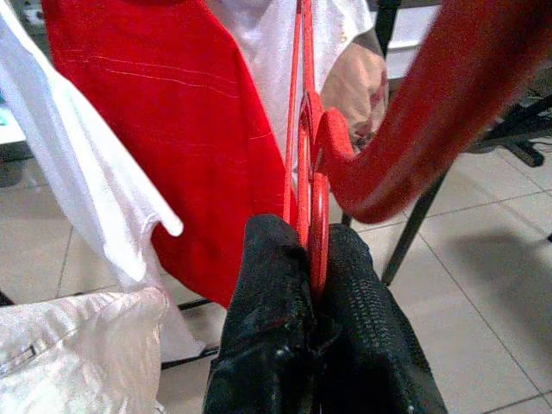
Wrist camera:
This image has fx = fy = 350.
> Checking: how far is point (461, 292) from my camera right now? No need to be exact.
963 mm
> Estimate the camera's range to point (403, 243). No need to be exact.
874 mm
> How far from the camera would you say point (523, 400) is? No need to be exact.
790 mm
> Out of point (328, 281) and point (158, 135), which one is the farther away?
Point (158, 135)
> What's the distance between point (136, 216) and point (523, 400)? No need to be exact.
928 mm
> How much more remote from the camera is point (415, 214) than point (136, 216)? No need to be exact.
393 mm
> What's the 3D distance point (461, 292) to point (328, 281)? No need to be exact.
1055 mm
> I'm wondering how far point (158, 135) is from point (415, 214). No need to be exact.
596 mm
